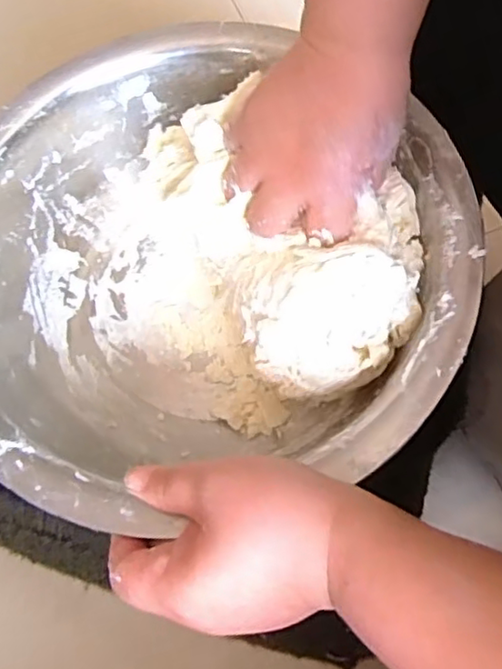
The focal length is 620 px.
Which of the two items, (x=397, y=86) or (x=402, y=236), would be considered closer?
(x=397, y=86)

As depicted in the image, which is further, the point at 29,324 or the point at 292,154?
the point at 29,324

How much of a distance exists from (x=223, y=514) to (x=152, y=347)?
19.0 cm

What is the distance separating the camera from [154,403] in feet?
1.350

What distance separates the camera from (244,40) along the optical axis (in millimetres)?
384

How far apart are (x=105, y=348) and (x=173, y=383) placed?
5.3 cm

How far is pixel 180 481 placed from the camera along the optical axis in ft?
0.907

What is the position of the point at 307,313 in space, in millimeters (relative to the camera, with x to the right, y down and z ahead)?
(28, -11, 308)

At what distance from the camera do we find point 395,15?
10.97 inches

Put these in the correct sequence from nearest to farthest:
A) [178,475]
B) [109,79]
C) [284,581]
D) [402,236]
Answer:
1. [284,581]
2. [178,475]
3. [402,236]
4. [109,79]

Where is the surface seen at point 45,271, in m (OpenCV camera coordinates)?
(-0.142, -0.044, 0.428)

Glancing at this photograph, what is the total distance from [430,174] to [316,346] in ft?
0.394

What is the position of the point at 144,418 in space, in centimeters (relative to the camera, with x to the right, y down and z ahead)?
(-6.8, 5.3, 40.3)

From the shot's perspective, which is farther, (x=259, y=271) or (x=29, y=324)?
(x=29, y=324)

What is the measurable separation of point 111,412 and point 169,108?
0.692 feet

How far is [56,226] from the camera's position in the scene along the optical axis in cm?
43.2

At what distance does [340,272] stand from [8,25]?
0.960 m

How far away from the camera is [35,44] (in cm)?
103.0

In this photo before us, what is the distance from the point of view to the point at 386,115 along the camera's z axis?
297 mm

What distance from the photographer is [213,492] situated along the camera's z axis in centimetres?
25.9

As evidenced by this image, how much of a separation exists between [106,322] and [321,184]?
199mm

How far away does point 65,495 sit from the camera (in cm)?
29.6

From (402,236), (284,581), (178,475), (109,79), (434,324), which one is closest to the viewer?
(284,581)
